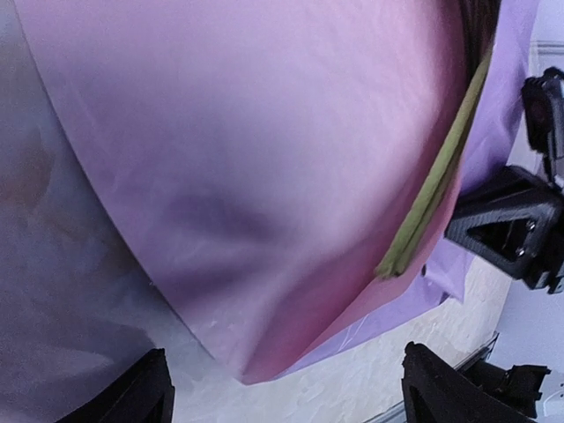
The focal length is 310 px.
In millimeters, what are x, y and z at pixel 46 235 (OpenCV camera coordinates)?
(-66, 7, 69)

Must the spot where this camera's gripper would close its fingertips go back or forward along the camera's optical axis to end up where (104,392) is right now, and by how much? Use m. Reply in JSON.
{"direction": "back", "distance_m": 0.031}

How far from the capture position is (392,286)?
0.141 m

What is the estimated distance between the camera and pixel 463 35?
0.581ft

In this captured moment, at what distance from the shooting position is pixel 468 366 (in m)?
0.384

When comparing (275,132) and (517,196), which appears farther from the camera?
(517,196)

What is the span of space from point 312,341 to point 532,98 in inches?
8.16

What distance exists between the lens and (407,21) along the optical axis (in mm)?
144

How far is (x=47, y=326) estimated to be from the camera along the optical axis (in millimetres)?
71

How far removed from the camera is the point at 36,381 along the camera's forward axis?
0.069 metres

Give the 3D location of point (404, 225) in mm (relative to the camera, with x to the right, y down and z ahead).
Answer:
(65, 7, 159)

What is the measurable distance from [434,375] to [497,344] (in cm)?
73.1

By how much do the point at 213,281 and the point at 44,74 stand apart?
0.085 m

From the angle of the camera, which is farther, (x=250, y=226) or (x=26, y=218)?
(x=250, y=226)

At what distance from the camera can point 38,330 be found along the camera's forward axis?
69 millimetres

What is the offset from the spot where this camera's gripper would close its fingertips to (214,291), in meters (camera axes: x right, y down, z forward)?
(-0.025, -0.023, 0.011)

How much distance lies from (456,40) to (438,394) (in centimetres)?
21.4

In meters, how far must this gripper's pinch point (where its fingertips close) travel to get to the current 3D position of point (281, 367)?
0.046

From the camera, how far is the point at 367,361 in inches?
7.17

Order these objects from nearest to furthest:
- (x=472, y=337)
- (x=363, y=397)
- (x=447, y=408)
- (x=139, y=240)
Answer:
(x=447, y=408), (x=139, y=240), (x=363, y=397), (x=472, y=337)

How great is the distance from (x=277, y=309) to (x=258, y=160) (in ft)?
0.201

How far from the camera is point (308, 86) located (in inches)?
4.47

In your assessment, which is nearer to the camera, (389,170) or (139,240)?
(139,240)

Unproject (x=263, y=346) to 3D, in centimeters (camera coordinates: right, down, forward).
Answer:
(-0.8, 5.7, 12.5)

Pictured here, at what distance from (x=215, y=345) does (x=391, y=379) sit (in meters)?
0.177

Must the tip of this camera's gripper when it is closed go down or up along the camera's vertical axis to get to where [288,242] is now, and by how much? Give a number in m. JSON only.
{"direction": "up", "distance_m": 0.039}

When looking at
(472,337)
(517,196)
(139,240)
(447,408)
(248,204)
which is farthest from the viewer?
(472,337)
